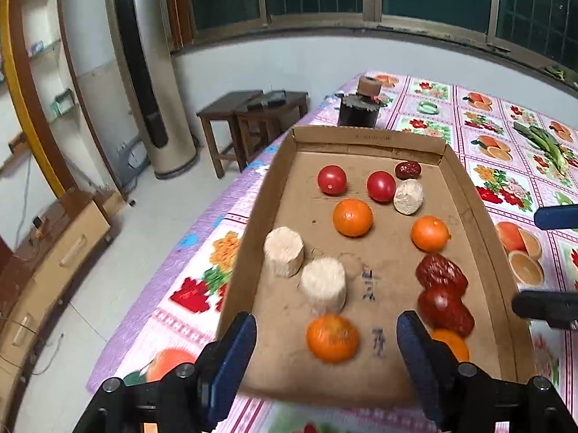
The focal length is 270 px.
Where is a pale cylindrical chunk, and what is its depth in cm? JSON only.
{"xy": [284, 253], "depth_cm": 20.5}
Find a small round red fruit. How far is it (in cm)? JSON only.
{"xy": [330, 178], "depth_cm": 26.5}
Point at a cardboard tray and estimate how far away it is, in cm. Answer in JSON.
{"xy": [284, 371], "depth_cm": 16.8}
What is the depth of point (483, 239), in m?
0.226
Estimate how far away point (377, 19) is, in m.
1.065
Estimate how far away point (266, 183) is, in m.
0.249
